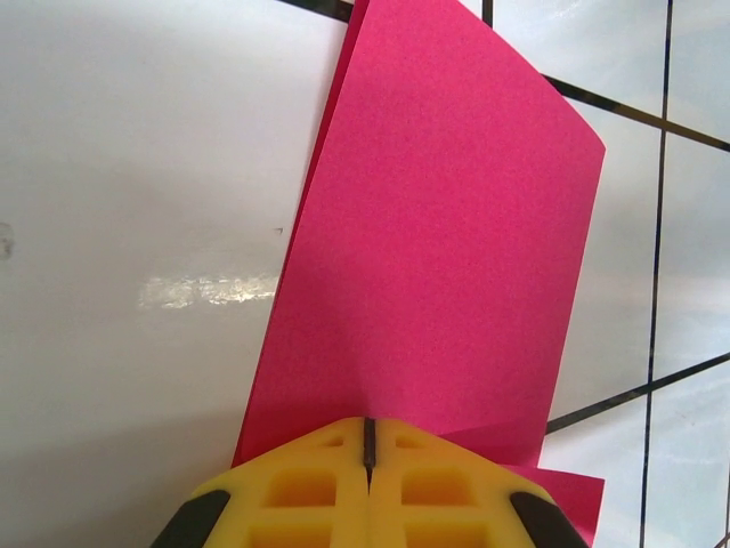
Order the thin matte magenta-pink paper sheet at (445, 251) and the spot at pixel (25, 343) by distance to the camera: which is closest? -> The spot at pixel (25, 343)
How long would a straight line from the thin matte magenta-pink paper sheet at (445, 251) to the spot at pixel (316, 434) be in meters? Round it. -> 0.05 m
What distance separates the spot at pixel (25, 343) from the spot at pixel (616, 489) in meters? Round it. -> 0.19 m
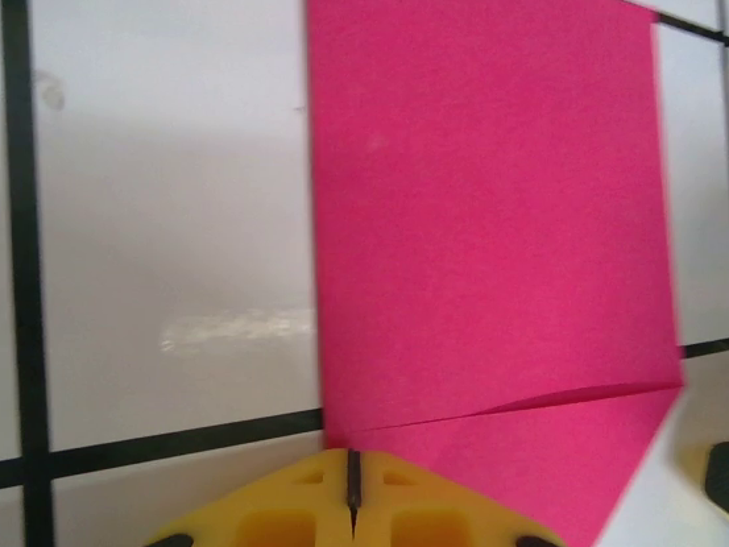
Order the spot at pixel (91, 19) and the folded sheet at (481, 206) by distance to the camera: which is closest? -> The spot at pixel (91, 19)
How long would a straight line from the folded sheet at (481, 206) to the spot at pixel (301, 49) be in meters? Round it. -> 0.05 m
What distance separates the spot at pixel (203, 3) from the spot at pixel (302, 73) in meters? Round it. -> 0.02 m
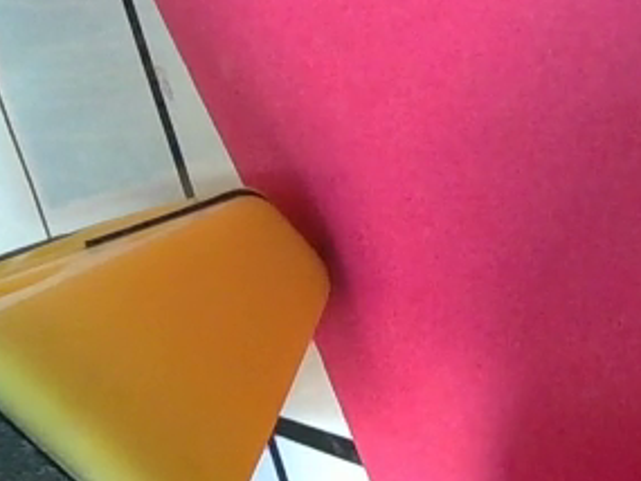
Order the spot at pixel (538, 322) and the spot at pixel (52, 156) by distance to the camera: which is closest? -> The spot at pixel (538, 322)
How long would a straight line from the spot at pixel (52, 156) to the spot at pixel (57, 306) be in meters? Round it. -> 0.12 m
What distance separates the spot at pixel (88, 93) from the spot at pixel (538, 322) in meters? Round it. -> 0.11 m
